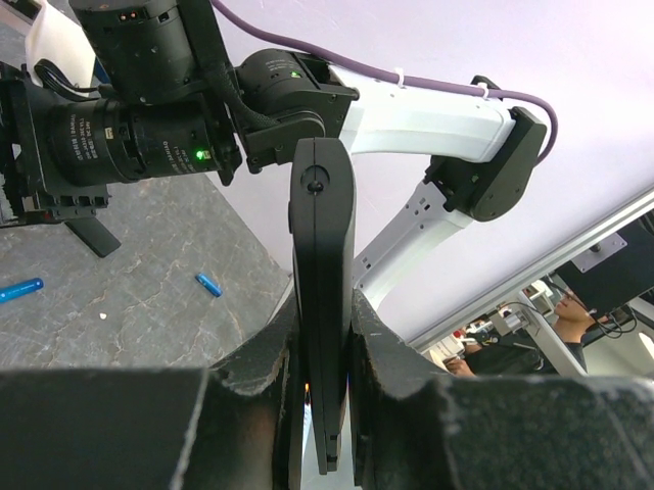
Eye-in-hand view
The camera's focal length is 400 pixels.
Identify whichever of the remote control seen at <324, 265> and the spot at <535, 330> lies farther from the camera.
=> the spot at <535, 330>
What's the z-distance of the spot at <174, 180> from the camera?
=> 66.6 cm
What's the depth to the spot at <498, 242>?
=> 84.2 cm
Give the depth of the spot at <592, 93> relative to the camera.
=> 75.9 cm
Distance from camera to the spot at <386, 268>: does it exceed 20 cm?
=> yes
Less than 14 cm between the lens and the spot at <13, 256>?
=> no
